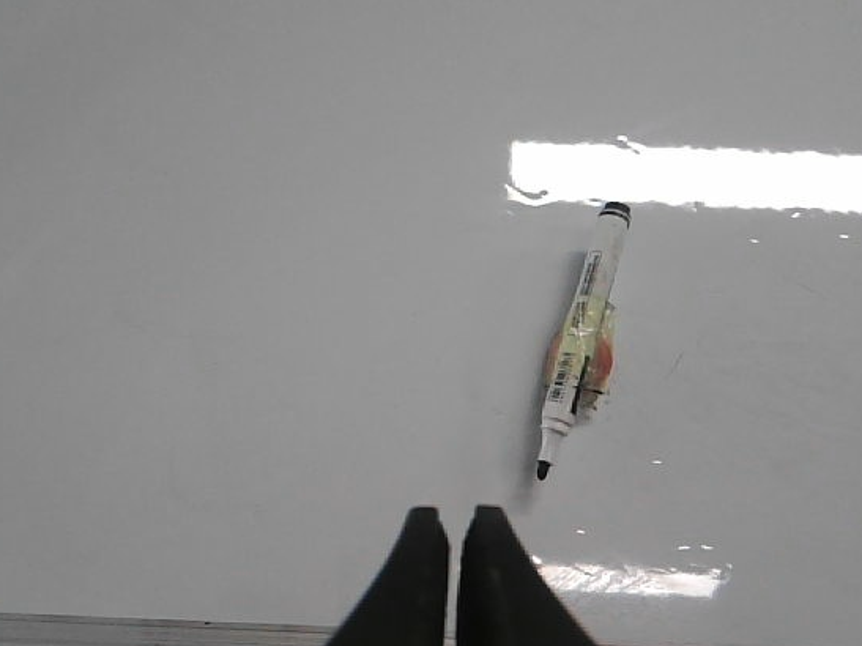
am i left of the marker Yes.
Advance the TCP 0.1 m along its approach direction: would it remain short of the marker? Yes.
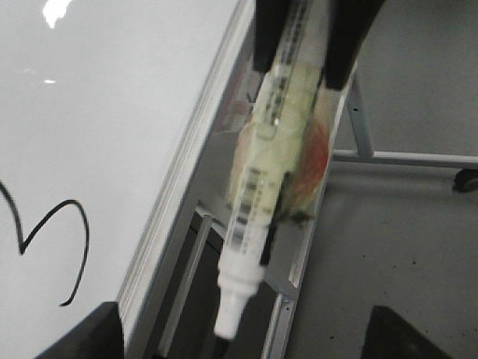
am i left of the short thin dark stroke No.
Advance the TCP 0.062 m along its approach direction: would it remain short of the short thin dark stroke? Yes.
